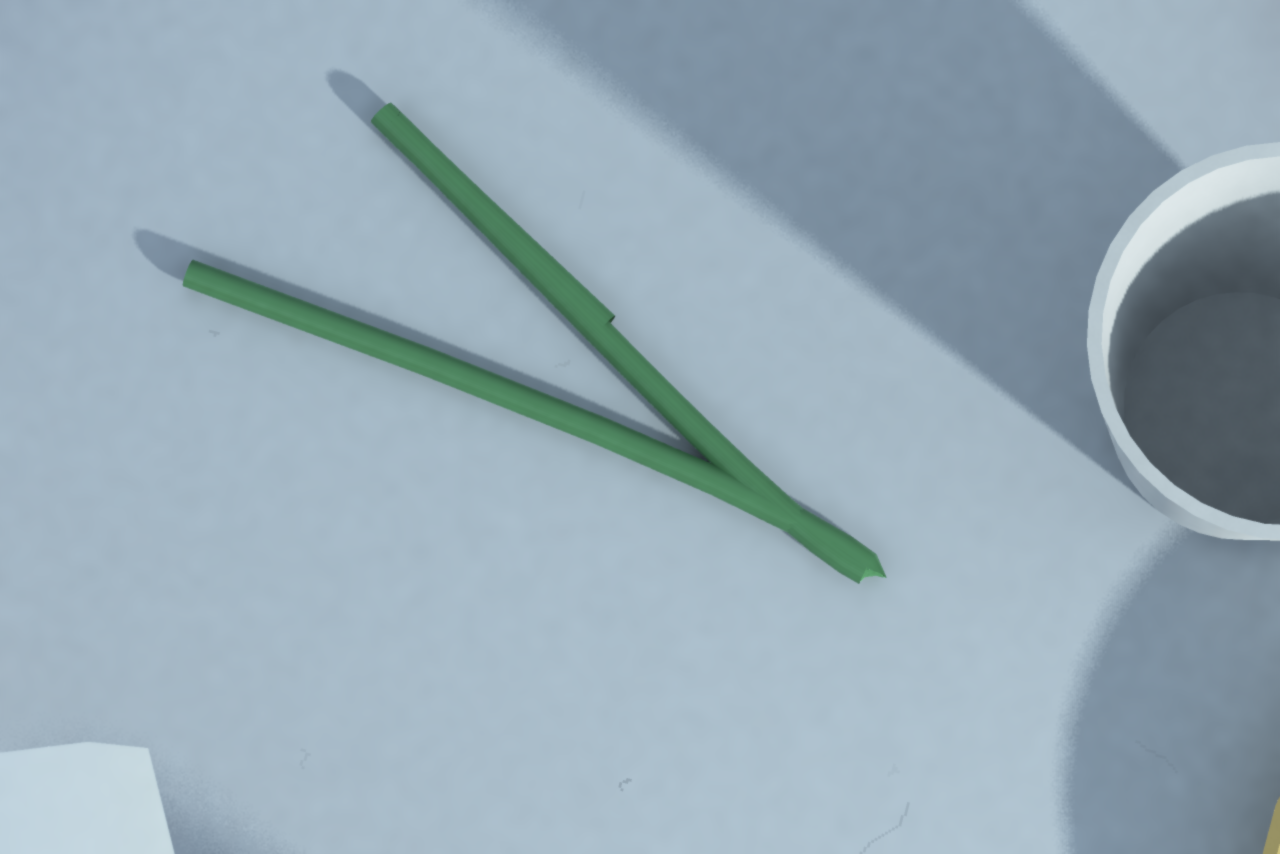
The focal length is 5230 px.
how far apart pixel [606, 418] and pixel [620, 94]
In m, please. Leave out the unit.
Answer:
0.074
Estimate how far from the lens pixel [606, 418] is. In m, please. Leave out the unit.
Answer:
1.148
From this vantage point, how far off is pixel [86, 814] in m? Leave out the unit.
Answer:
0.633
What is the depth value of pixel [1278, 406] in m? Leave out the unit.
Answer:
1.149
